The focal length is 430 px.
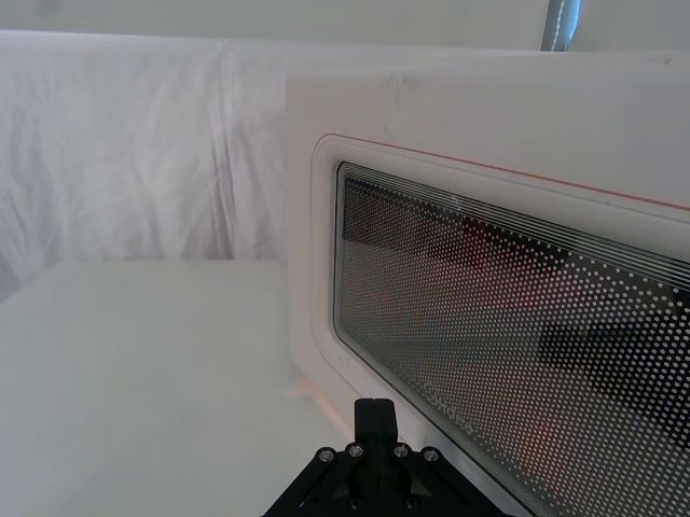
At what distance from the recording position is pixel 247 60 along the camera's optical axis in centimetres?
60.4

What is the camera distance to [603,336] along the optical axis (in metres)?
0.15

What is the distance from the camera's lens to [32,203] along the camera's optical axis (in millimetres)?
648

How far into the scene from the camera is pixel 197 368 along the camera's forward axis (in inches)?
15.60

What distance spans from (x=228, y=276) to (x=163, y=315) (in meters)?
0.12

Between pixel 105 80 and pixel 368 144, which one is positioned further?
pixel 105 80

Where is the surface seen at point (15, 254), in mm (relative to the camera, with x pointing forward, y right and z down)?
(676, -531, -7)

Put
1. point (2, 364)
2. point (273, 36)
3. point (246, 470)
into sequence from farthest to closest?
point (273, 36)
point (2, 364)
point (246, 470)

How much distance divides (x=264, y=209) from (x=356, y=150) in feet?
1.55

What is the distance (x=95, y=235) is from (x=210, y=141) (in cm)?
24.0

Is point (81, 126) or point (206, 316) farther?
point (81, 126)

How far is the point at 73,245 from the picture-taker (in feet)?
2.21

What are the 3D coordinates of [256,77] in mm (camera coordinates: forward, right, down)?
(612, -132, -263)

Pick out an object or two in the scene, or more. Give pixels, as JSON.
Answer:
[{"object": "dark dotted glass window", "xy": [507, 345]}]

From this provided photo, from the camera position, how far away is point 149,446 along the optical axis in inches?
12.23

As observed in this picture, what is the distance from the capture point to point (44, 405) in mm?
345

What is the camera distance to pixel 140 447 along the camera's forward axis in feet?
1.01

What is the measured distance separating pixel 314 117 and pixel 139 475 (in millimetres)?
265
